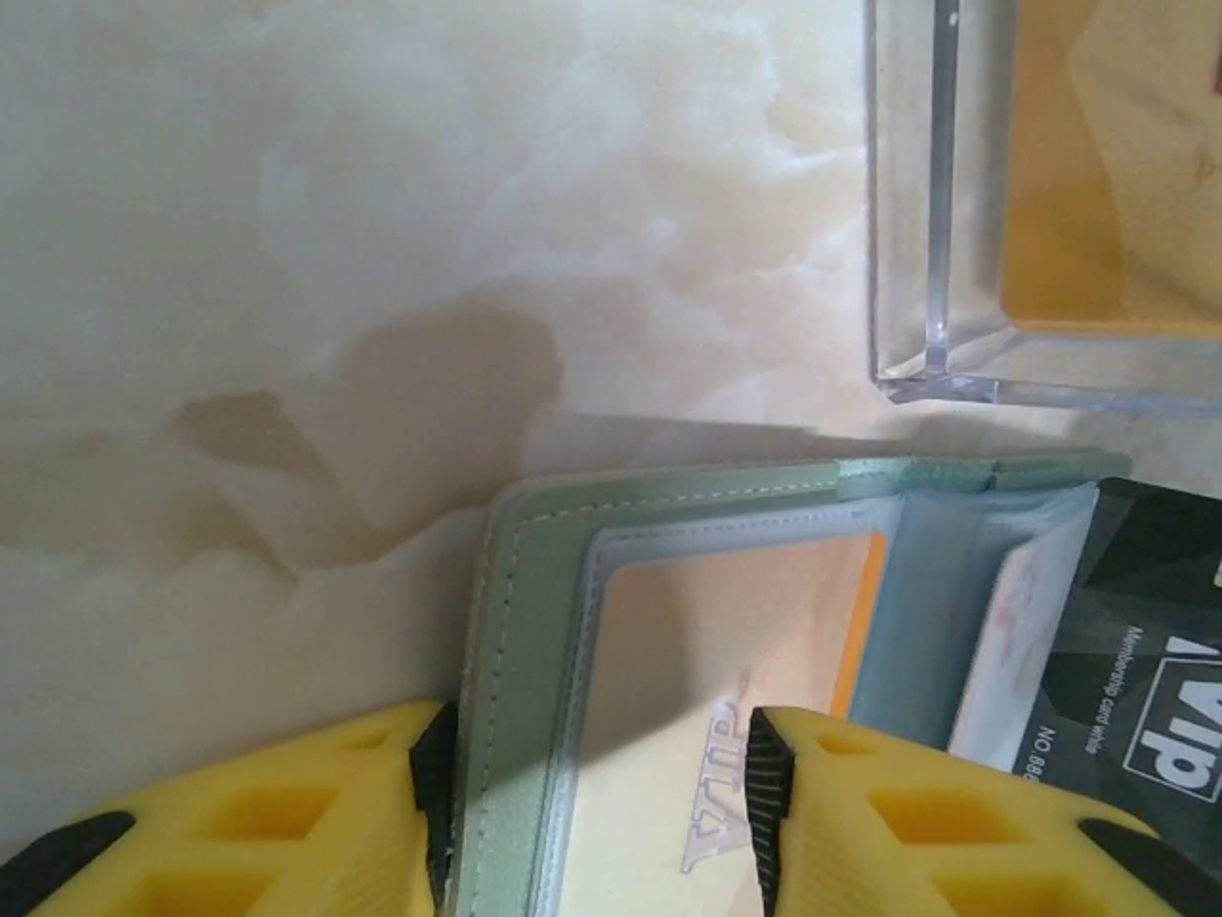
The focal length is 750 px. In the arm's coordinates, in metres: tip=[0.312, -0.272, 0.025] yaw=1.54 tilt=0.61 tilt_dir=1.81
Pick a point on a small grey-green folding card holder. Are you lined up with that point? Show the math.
Small grey-green folding card holder: pixel (524, 574)
Where the gripper would land if lowered straight down: (600, 735)
Error right in the picture ≈ -0.010 m
Error up in the picture ≈ 0.025 m
Picture right, in the arm's axes = (cos(yaw), sin(yaw)) = (cos(1.54), sin(1.54)) = (0.031, 1.000)
Picture up, in the arm's axes = (-sin(yaw), cos(yaw)) = (-1.000, 0.031)
Move = error right × picture right + error up × picture up = -0.010 × (0.031, 1.000) + 0.025 × (-1.000, 0.031) = (-0.025, -0.009) m
Goal = tip + move = (0.312, -0.272) + (-0.025, -0.009) = (0.287, -0.281) m
Length of the move = √((-0.025)² + (-0.009)²) = 0.027 m
Lined up (within 0.02 m)? 0.027 ≥ 0.02, so no
